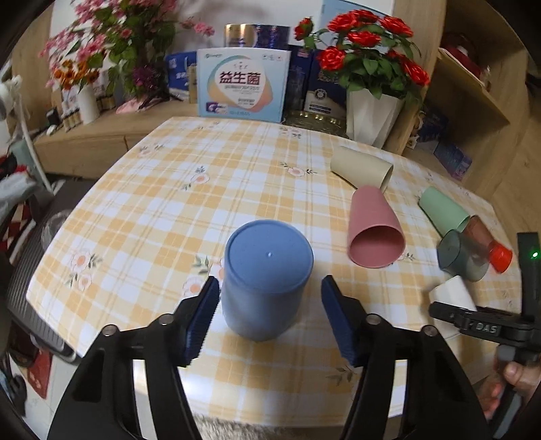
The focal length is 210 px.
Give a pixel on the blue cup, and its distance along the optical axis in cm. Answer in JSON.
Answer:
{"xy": [267, 281], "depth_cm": 10.9}

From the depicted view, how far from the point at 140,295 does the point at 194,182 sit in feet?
0.646

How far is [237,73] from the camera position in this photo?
0.479m

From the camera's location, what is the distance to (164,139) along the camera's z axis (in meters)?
0.413

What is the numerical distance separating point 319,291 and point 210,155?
309 millimetres

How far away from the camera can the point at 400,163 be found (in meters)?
0.466

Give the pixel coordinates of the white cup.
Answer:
[451, 294]

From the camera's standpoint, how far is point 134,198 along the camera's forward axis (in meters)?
0.281

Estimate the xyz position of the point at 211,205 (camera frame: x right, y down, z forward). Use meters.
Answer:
(-0.081, -0.027, 0.286)

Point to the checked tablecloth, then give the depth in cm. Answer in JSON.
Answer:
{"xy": [169, 209], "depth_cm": 27.2}

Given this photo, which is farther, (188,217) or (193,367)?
(188,217)

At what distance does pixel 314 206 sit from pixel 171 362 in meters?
0.285

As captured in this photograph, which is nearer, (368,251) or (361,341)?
(361,341)

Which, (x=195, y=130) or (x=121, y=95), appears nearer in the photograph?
(x=195, y=130)

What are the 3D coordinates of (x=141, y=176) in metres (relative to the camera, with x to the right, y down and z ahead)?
(-0.230, -0.087, 0.318)

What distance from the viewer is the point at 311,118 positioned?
2.137ft

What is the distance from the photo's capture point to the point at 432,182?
44.1 centimetres

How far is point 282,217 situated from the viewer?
285 millimetres

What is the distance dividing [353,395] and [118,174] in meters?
0.492

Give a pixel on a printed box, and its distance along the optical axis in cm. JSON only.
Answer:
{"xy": [241, 84], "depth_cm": 50.5}

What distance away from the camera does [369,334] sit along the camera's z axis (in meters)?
0.062
